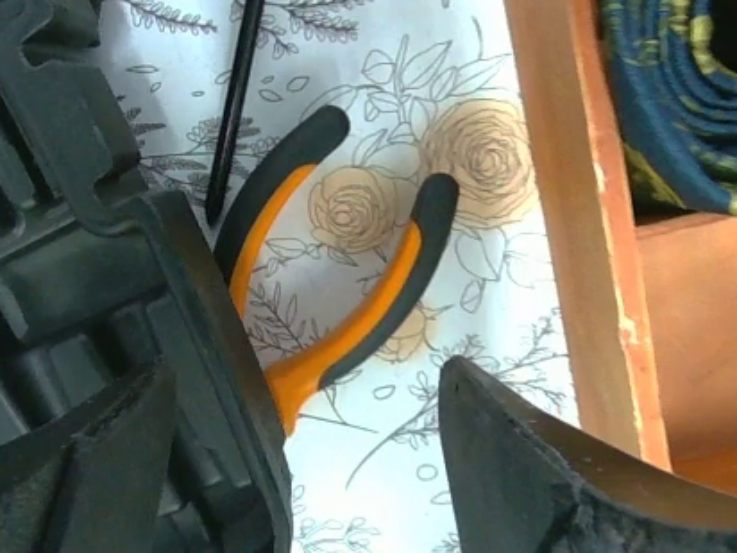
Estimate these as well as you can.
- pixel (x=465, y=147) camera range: 20.9 centimetres
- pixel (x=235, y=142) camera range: 20.2 centimetres
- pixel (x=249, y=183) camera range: 19.2 centimetres
